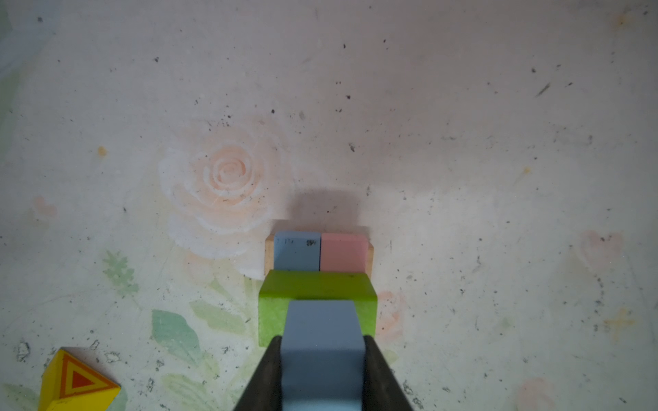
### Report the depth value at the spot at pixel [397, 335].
18.7 centimetres

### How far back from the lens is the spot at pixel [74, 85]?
15.0 centimetres

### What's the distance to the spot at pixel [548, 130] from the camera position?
16.1 centimetres

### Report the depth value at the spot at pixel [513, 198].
16.9 centimetres

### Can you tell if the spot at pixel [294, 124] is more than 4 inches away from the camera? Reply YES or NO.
YES

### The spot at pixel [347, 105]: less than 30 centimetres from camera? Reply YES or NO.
YES

